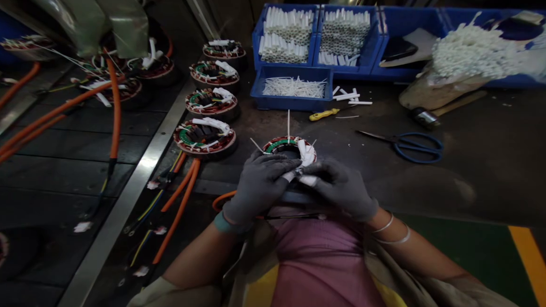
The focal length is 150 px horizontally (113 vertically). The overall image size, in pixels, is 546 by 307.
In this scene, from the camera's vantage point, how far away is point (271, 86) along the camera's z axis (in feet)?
1.396

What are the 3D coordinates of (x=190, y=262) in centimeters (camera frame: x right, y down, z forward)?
(-12.5, 22.0, 23.5)

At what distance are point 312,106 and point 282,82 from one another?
0.452ft

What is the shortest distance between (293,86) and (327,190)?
0.369 meters

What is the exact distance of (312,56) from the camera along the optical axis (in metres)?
0.383

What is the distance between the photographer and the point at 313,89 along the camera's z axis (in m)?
0.409

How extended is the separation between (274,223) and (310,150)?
12.41 inches

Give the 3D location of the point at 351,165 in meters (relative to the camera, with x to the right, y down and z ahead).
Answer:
(0.184, 0.038, 0.327)

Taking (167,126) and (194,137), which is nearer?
(194,137)

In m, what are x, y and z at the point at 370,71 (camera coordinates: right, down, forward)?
(0.255, -0.284, 0.370)

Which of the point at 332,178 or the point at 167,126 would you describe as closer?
the point at 332,178

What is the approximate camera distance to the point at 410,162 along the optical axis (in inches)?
12.14

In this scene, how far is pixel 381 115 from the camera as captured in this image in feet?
1.218

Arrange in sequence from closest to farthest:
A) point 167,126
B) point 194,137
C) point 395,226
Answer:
point 395,226 < point 194,137 < point 167,126

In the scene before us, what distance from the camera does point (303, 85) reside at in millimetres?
407

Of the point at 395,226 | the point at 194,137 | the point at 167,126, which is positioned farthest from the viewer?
the point at 167,126

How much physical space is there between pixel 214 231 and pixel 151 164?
0.296 metres

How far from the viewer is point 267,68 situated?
43.2 centimetres

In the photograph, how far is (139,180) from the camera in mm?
384

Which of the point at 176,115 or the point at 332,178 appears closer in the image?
the point at 332,178

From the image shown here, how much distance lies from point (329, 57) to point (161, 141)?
590 millimetres

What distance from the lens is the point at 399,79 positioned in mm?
398

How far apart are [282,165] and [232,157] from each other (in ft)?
0.565
